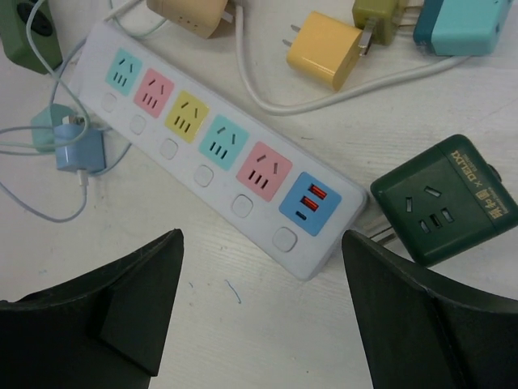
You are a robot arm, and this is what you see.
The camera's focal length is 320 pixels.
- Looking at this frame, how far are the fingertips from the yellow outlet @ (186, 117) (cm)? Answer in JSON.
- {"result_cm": 15.0}
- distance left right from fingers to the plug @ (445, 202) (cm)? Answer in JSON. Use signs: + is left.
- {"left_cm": -9.4}
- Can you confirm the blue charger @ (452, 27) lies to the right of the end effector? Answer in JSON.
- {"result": true}
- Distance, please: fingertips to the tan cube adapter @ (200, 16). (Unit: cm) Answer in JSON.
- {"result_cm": 18.8}
